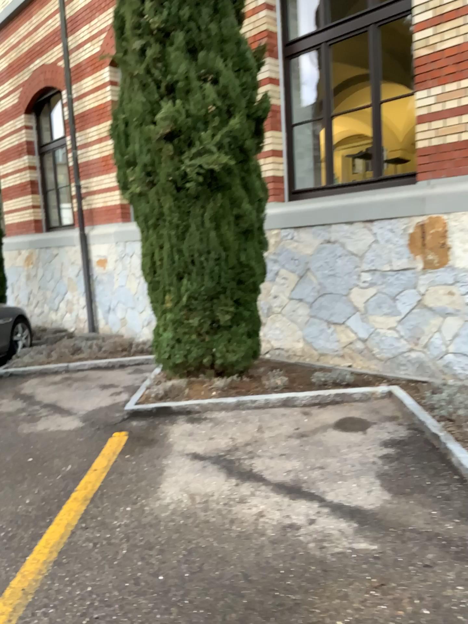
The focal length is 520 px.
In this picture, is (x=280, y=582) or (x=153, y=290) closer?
(x=280, y=582)

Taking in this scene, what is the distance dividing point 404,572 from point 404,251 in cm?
316

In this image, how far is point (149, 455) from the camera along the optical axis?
366 centimetres

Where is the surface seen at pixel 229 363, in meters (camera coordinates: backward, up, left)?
(-4.86, -0.54, 0.04)

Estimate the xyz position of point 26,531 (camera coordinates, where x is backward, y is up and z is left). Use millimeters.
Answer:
(-2795, -1211, 1103)

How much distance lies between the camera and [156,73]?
14.5 ft

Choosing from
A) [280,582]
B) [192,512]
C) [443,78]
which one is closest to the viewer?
[280,582]

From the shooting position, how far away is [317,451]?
3492 mm

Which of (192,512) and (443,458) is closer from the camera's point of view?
(192,512)

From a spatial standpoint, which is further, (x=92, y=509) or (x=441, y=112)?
(x=441, y=112)

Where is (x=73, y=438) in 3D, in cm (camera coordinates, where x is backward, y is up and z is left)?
(-413, -106, 126)

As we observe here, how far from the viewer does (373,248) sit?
4.97m

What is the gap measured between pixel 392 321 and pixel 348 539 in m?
2.81

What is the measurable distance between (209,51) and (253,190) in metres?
1.21

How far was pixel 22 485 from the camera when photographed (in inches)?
133

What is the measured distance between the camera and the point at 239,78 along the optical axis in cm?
459

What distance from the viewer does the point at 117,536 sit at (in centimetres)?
266

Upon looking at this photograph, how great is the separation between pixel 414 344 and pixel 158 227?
8.41ft

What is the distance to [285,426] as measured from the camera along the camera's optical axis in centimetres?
402

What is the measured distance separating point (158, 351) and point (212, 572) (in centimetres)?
281

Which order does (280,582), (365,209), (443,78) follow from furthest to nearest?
(365,209)
(443,78)
(280,582)

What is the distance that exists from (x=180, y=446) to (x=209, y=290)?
145 cm

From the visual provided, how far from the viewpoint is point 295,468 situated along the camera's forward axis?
326cm
